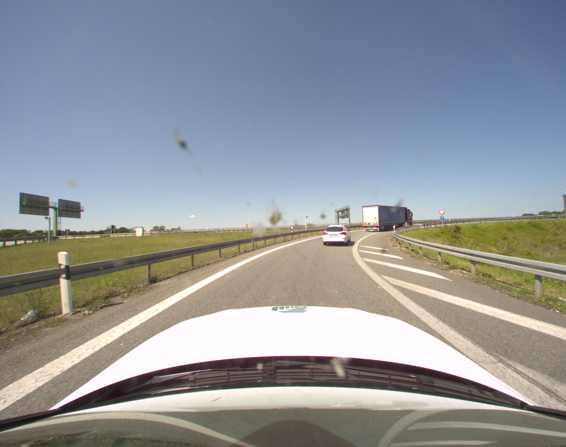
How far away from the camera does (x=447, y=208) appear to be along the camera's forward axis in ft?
129

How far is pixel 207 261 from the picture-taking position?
9.35 meters

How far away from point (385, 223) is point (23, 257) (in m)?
36.5

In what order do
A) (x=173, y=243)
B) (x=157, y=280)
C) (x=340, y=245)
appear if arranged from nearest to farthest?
(x=157, y=280) → (x=340, y=245) → (x=173, y=243)

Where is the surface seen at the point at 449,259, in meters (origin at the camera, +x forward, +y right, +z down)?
(9.45, 7.31, 1.56)

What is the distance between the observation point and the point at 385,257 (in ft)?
32.5

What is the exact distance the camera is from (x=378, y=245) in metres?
15.0

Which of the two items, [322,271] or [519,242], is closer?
[322,271]

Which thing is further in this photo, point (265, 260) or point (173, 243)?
point (173, 243)

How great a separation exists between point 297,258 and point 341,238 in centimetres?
547

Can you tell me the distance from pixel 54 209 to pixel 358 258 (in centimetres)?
6943

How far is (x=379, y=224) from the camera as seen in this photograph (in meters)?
31.8

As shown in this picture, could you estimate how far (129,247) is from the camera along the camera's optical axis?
15.2 metres

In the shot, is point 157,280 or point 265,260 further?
point 265,260

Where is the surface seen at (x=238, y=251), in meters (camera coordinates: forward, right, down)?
(12.01, -2.43, 1.53)

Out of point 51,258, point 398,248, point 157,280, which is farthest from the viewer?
point 398,248

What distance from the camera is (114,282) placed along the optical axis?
19.8 feet

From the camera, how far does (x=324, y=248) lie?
13.7 meters

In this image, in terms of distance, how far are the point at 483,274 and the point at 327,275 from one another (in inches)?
183

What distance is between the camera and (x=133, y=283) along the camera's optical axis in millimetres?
5875

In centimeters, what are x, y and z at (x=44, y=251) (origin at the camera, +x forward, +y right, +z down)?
(1313, -1411, 165)

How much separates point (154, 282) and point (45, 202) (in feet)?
217

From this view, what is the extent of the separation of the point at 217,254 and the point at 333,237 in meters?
7.56
